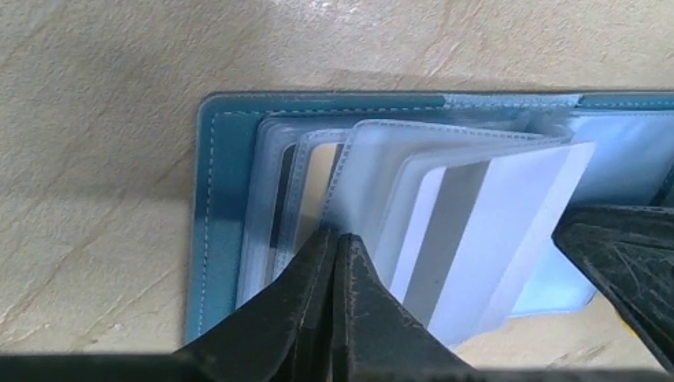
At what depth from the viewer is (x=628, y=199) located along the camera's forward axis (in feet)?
0.641

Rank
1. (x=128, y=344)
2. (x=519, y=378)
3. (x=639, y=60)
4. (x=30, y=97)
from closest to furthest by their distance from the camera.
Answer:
(x=519, y=378) → (x=30, y=97) → (x=639, y=60) → (x=128, y=344)

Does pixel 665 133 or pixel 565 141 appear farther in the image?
pixel 665 133

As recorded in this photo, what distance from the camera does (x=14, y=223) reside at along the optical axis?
0.134 meters

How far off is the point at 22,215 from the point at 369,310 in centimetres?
8.5

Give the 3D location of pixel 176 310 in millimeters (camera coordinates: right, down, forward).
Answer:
(-46, 34, 173)

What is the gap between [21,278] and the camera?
0.480 ft

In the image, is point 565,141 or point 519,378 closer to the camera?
point 519,378

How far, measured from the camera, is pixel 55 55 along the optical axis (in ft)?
0.358

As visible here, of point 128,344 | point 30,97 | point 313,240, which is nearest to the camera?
point 30,97

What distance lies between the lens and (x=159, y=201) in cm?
14.2

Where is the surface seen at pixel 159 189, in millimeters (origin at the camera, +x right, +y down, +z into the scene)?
(-41, -1, 139)

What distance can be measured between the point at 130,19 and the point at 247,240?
0.067 metres

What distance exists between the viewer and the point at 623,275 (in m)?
0.181

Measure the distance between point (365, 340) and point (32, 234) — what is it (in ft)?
0.302

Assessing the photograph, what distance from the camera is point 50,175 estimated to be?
0.128m

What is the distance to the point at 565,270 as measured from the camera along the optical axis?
0.733 ft

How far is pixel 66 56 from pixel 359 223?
7.8 cm

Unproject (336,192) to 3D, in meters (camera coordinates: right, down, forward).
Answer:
(0.000, 0.000, 0.146)

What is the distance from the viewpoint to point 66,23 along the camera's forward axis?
0.346ft

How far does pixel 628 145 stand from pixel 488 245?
5.4 centimetres

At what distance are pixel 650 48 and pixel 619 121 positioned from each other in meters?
0.023

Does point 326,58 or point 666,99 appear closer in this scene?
point 326,58
